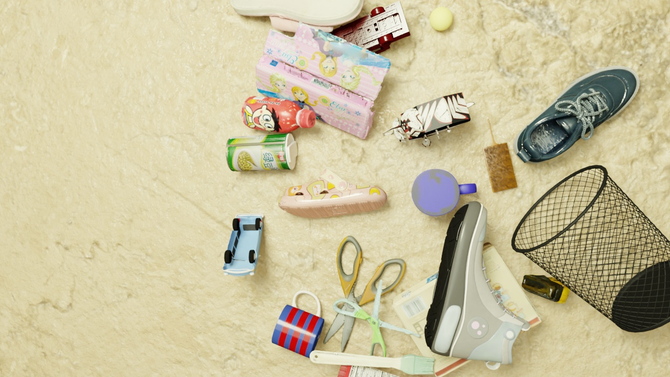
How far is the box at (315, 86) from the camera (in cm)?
84.8
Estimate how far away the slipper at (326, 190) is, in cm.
87.7
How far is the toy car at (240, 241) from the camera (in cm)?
88.0
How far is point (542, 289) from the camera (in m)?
0.802
